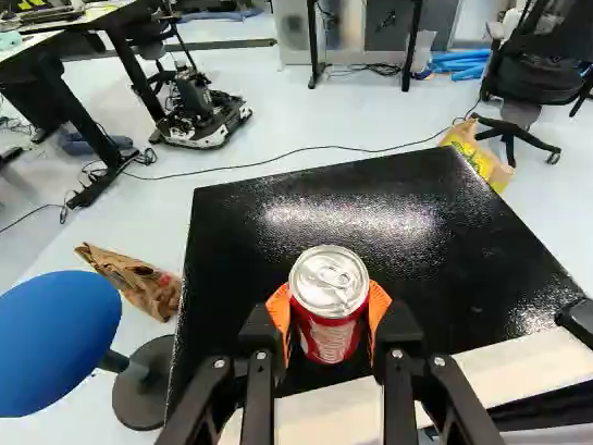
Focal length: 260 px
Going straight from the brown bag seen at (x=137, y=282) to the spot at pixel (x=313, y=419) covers 1.02 metres.
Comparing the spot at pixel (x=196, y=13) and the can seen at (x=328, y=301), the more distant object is the spot at pixel (x=196, y=13).
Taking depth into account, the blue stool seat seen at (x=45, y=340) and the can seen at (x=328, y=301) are 0.66 metres apart.
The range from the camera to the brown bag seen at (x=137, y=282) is 1.04 metres.
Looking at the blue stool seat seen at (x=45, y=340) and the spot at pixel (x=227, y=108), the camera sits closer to the blue stool seat seen at (x=45, y=340).
